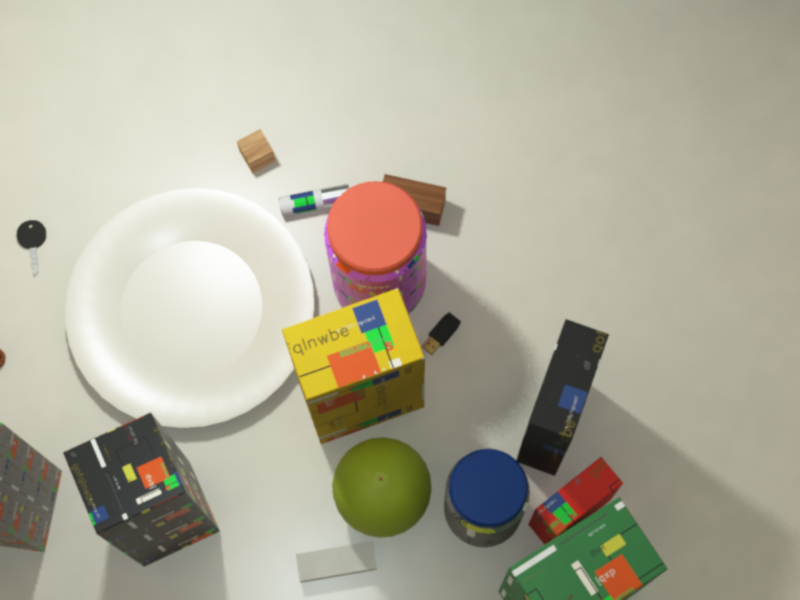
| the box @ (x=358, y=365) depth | 1.2 metres |
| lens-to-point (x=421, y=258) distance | 1.3 metres |
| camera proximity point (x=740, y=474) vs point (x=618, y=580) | Point (x=618, y=580) |
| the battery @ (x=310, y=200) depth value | 1.4 metres |
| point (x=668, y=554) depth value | 1.3 metres |
